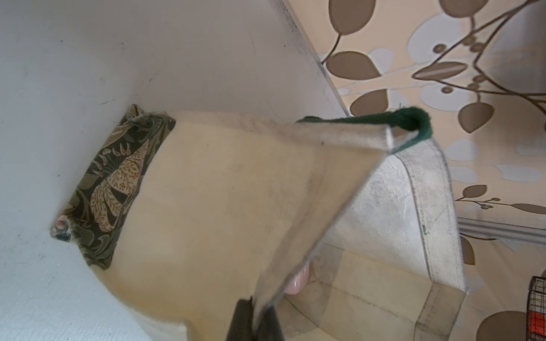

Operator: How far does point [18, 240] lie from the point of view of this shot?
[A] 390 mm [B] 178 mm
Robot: B
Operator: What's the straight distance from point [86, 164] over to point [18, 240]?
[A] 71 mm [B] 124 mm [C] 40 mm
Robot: A
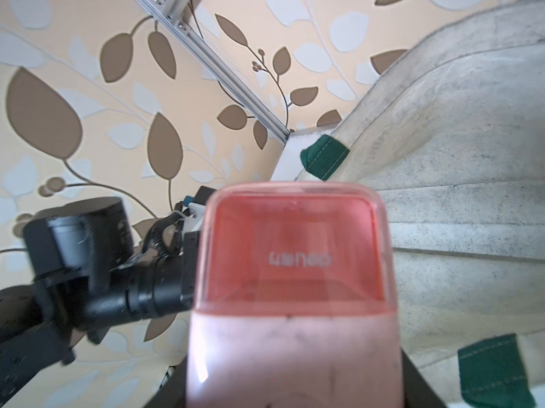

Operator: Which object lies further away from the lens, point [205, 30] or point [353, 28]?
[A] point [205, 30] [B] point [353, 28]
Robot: A
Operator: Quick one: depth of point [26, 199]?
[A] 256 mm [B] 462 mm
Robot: B
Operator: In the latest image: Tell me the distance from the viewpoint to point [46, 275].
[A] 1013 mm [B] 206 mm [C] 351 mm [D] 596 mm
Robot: B
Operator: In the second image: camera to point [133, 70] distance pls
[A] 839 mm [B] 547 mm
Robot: B
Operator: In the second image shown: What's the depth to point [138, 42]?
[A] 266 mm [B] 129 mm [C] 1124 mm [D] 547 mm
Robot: D
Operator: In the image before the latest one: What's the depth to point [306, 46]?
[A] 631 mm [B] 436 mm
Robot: B
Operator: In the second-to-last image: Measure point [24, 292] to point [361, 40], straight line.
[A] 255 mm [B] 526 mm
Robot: B
